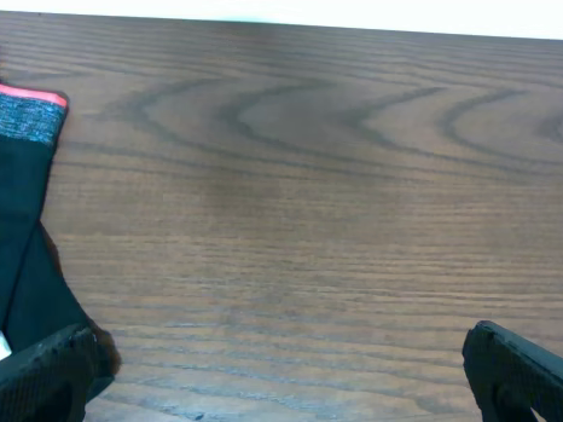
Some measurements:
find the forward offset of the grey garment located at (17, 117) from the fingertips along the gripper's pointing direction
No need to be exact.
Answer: About 25cm, forward only.
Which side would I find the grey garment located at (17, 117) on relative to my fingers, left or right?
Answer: Should be left.
